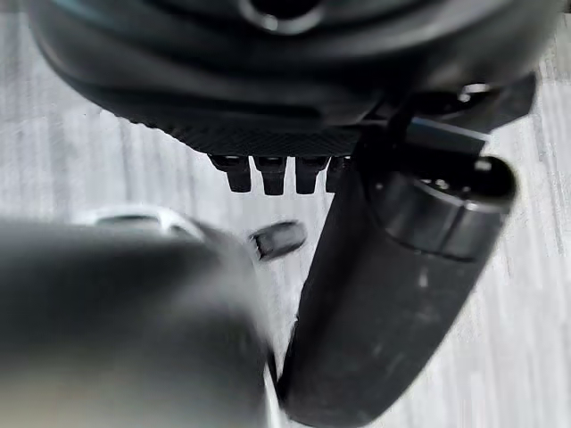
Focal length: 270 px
measured distance the surface at (94,108) to the surface at (166,325):
27.2 inches.
the surface at (385,366) to the surface at (48,102) straight line:
30.7 inches.
spatial distance the surface at (546,253) to the surface at (214,195):
34.2 inches.
